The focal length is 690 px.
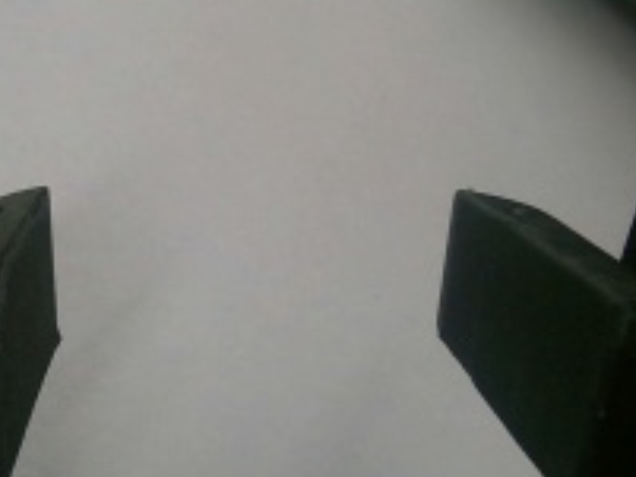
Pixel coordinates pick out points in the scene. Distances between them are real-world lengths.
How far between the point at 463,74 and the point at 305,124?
0.088 m

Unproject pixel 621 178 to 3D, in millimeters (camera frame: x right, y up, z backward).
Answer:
(120, 25, -308)

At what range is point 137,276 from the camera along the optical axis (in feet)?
0.549

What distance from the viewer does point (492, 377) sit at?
10.2 centimetres

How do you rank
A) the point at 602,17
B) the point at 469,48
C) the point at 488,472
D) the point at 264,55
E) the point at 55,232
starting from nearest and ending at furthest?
1. the point at 55,232
2. the point at 488,472
3. the point at 264,55
4. the point at 469,48
5. the point at 602,17

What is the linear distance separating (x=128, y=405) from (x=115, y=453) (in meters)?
0.011

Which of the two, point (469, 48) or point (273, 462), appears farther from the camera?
point (469, 48)

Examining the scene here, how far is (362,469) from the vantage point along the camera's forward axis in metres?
0.178

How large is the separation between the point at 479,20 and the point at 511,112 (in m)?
0.048

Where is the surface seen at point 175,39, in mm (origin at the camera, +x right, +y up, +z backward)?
(-45, 62, -210)

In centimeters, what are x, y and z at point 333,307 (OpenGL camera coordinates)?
(0.3, -1.9, -19.7)

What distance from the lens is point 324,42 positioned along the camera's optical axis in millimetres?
247

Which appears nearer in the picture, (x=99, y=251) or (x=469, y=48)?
(x=99, y=251)

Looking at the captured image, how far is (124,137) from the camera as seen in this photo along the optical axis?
0.601 feet

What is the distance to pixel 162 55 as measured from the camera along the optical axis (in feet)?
0.671

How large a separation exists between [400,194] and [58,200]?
0.113 metres

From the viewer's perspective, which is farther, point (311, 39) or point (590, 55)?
point (590, 55)

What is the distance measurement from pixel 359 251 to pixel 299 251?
0.021 meters

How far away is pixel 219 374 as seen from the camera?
0.168m

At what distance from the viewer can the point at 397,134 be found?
0.245m

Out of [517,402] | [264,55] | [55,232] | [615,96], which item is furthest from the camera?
[615,96]

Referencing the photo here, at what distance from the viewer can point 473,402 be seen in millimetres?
209

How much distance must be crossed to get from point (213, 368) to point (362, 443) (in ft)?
0.145
